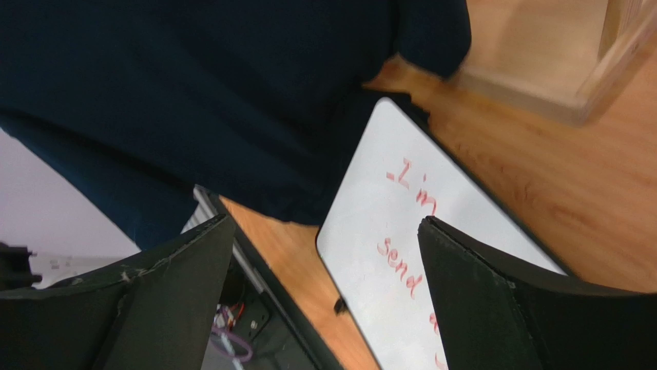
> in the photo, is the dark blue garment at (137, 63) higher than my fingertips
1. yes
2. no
1
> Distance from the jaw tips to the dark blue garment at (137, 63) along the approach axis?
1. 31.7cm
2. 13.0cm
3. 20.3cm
3
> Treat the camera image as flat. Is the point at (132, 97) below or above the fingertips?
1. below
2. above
2
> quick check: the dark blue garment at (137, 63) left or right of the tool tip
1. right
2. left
2
